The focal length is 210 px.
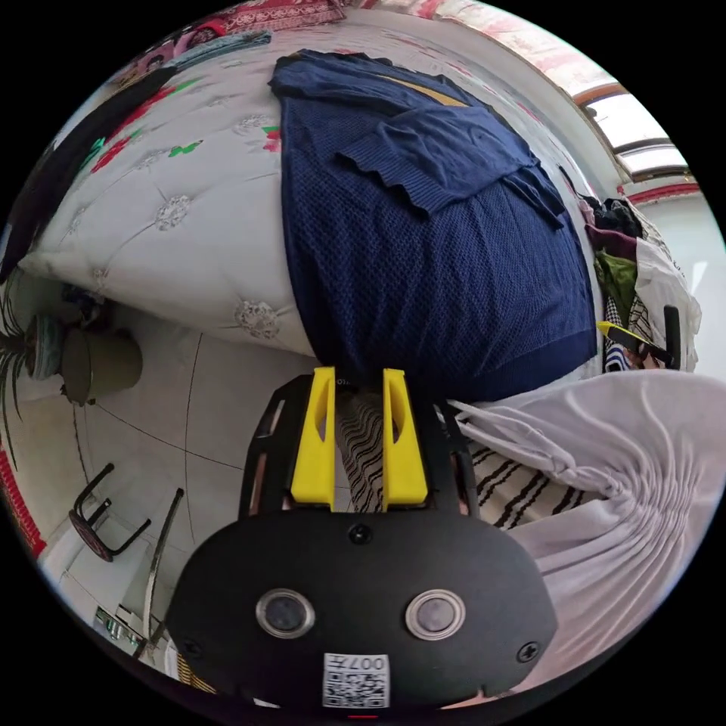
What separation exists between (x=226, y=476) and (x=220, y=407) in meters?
0.383

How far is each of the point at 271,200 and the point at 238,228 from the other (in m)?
0.035

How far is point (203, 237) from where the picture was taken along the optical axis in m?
0.119

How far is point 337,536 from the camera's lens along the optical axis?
0.148 ft

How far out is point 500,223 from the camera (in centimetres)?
20.4

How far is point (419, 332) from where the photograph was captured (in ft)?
0.575

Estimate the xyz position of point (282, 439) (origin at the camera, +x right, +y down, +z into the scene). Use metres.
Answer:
(-0.033, 0.027, 0.076)

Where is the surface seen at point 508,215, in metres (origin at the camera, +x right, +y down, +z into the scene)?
(0.199, -0.214, 0.210)

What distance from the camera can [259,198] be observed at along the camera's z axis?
127mm

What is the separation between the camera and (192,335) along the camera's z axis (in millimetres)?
814

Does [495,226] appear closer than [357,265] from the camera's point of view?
No

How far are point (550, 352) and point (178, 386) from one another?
1309mm

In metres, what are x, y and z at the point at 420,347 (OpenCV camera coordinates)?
(0.048, -0.019, 0.182)

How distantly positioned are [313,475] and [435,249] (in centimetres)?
19.3

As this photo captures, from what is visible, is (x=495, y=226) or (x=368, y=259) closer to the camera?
(x=368, y=259)

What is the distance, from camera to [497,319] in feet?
0.625

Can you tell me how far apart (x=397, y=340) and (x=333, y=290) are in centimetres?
6.6

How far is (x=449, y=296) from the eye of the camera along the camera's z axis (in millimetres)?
174

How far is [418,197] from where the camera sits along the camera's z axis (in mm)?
160

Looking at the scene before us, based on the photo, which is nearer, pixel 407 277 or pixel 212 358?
pixel 407 277

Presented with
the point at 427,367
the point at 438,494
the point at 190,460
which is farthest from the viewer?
the point at 190,460

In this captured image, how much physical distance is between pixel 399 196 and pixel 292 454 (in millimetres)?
218

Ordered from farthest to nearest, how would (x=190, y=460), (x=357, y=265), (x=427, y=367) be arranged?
(x=190, y=460) > (x=427, y=367) > (x=357, y=265)
